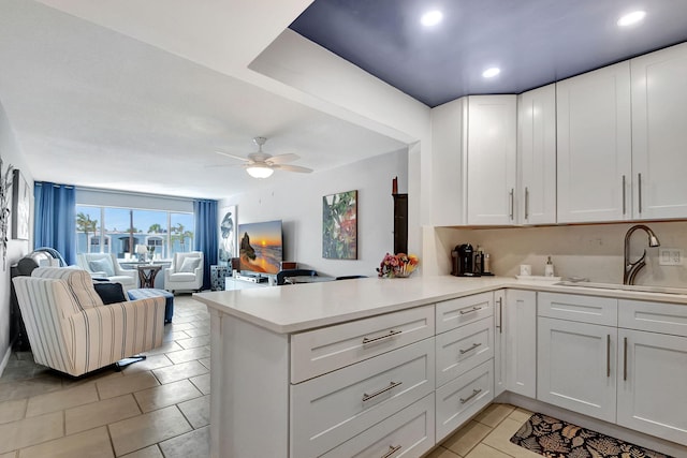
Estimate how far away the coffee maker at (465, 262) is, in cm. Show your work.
Endpoints: (465, 243), (465, 276)
Actual size ≈ 28.3 cm
Size in the image = 276 − 243 = 33 px
Focal length ≈ 330 px
Depth = focal length × actual size / size in the image = 330 × 28.3 / 33 = 283.0 cm
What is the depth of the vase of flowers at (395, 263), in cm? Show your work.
Endpoints: (377, 267), (417, 267)
Actual size ≈ 32.5 cm
Size in the image = 417 − 377 = 40 px
Depth = focal length × actual size / size in the image = 330 × 32.5 / 40 = 268.1 cm
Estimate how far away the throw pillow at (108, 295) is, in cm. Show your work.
Endpoints: (93, 285), (127, 299)
Actual size ≈ 34.2 cm
Size in the image = √((127 − 93)² + (299 − 285)²) = 37 px
Depth = focal length × actual size / size in the image = 330 × 34.2 / 37 = 305.0 cm
